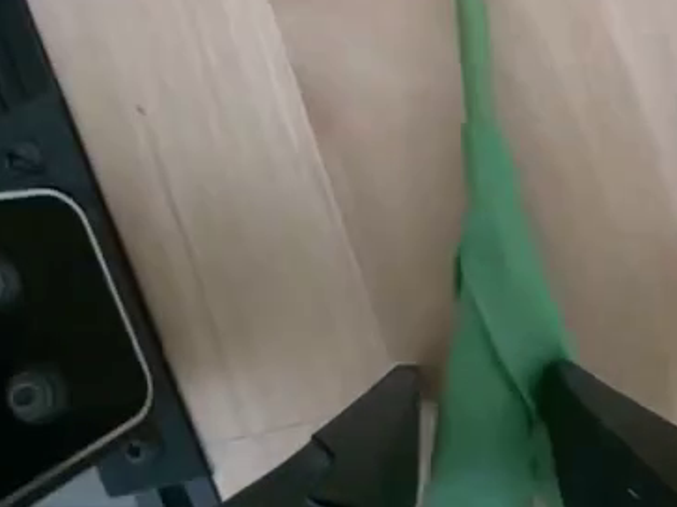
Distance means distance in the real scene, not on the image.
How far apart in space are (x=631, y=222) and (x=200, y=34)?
67 mm

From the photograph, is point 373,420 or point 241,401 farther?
point 241,401

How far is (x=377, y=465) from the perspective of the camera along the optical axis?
66 mm

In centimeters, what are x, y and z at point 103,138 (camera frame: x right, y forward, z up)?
(-3.5, 9.9, 1.7)

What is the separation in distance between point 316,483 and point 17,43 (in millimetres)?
81

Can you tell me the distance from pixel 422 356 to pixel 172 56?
0.058m

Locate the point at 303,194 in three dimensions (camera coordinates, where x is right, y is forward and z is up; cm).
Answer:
(-0.5, 9.3, 0.9)

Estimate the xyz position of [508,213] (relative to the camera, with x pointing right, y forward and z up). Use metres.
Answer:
(0.025, 0.085, 0.006)

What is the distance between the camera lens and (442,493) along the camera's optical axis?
3.82 inches

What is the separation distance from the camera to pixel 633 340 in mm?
83

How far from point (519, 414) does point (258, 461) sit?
0.045 m

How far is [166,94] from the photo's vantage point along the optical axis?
9.5cm

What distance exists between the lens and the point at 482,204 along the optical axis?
8.6 cm

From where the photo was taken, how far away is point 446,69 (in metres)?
0.085

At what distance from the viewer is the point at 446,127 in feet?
0.283

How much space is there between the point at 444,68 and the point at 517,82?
0.41 inches

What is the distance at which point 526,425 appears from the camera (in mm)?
92

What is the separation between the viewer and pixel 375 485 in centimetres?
6.2

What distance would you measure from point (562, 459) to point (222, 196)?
6.7 cm
